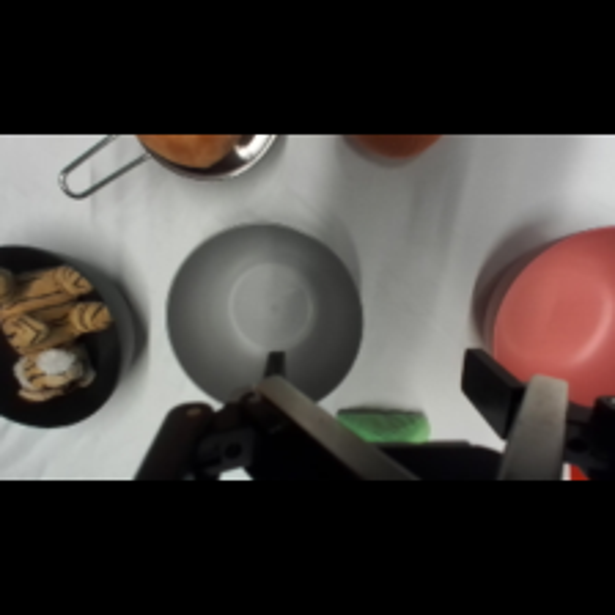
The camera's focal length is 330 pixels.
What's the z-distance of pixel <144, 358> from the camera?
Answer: Approximately 37.2 centimeters.
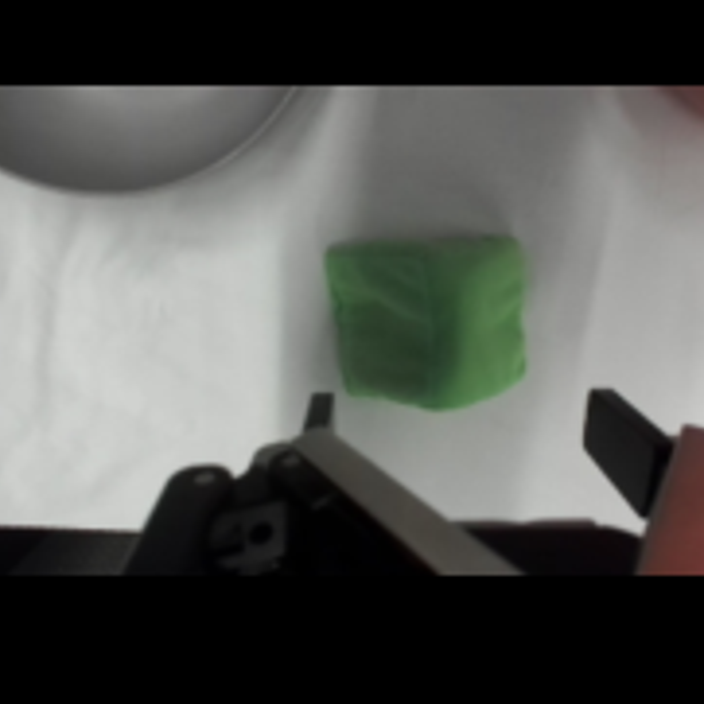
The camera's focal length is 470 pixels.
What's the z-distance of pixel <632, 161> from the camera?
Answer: Approximately 22.6 centimeters.
